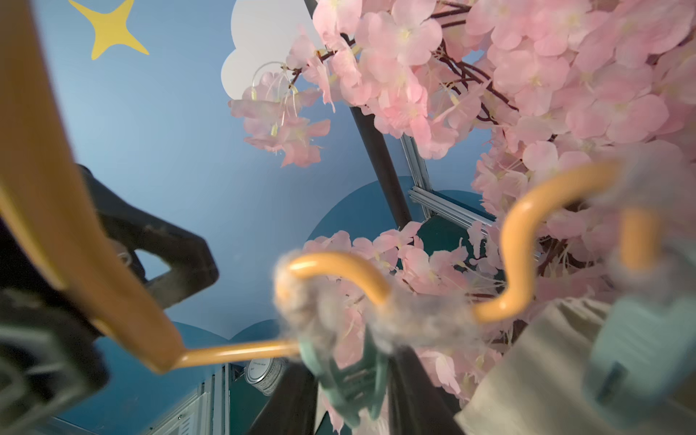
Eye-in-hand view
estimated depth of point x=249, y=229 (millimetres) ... 612
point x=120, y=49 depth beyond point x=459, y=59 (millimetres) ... 234
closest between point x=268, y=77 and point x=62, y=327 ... point x=62, y=327
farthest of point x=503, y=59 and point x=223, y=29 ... point x=223, y=29
